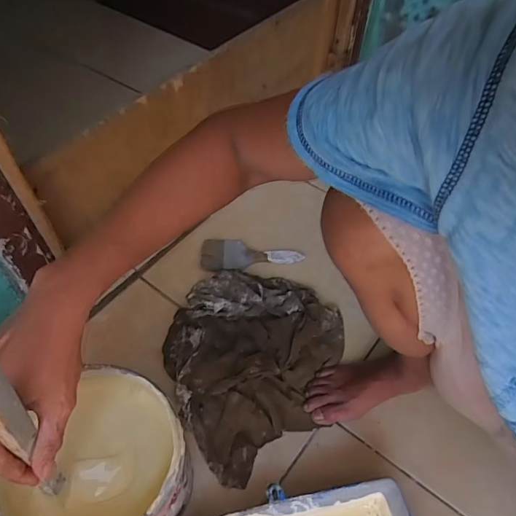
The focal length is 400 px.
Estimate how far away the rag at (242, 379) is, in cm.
62.0
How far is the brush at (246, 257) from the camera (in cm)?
74.4
